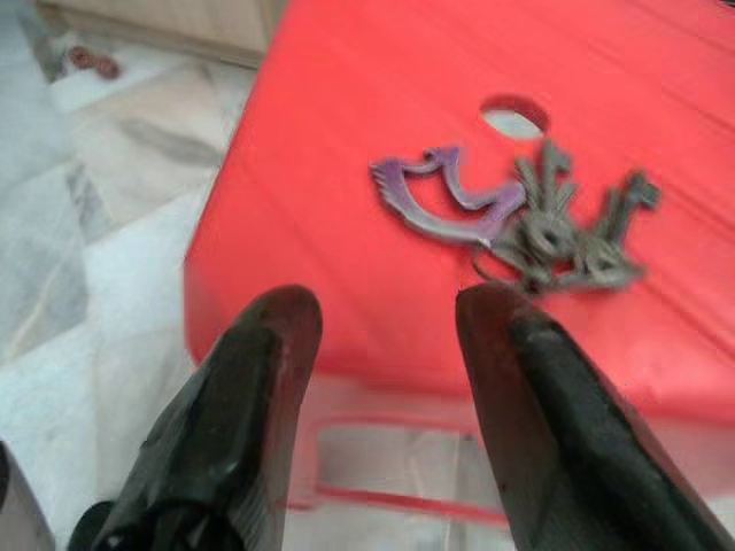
* **point (x=340, y=297) vs point (x=48, y=304) nearer:** point (x=340, y=297)
* **the purple curved fob @ (x=442, y=194) / point (x=124, y=82) distance:** 961 mm
* **Euclidean distance point (x=415, y=192) to point (x=48, y=304):** 704 mm
* **3D distance between point (x=397, y=296) and point (x=698, y=139):** 154 mm
* **camera-to-purple curved fob @ (x=442, y=194) distance:** 187 mm
* **Euclidean point (x=424, y=113)–point (x=340, y=297):** 101 mm
* **shallower of point (x=124, y=82) and point (x=698, y=139):** point (x=698, y=139)
* **camera range to point (x=424, y=113):** 211 mm
